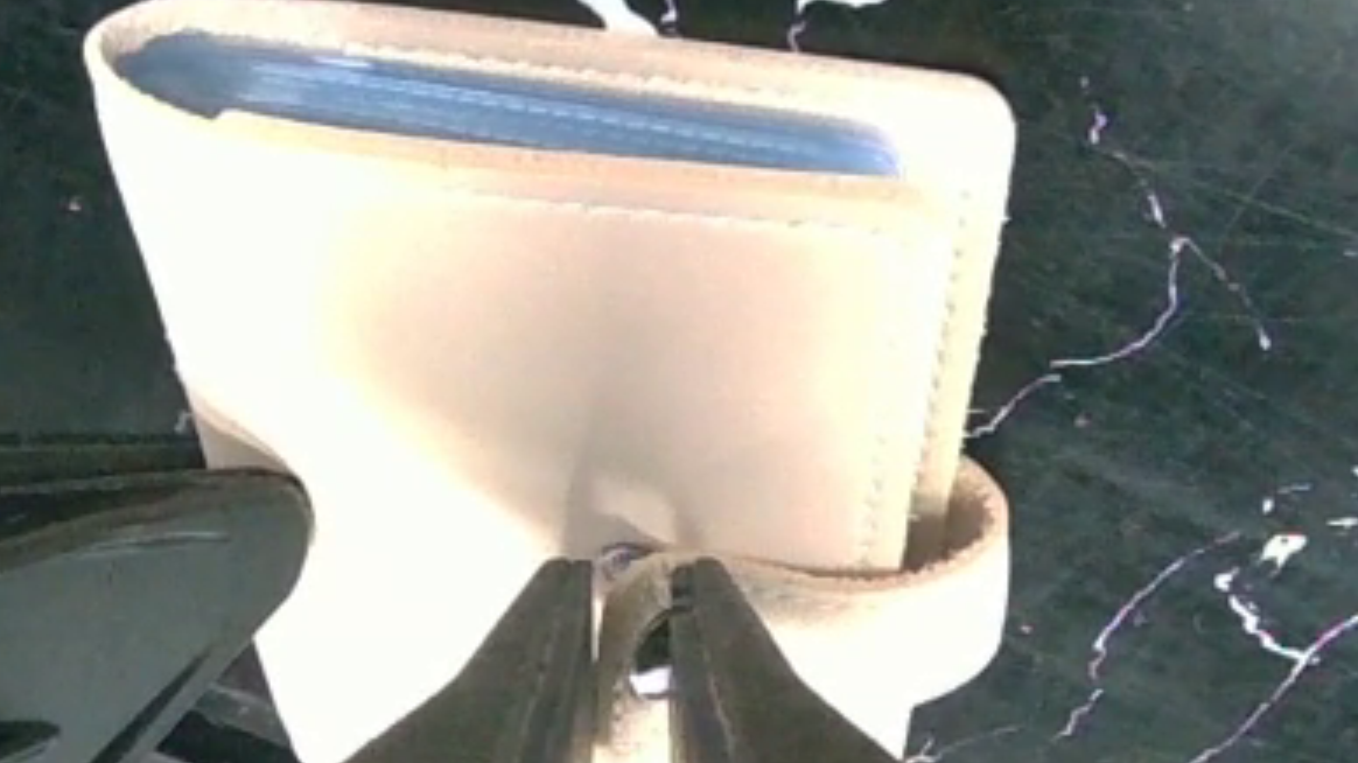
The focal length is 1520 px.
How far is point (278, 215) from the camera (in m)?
0.136
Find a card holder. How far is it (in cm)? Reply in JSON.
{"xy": [575, 271], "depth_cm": 13.1}
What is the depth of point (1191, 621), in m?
0.162
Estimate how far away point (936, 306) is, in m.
0.128
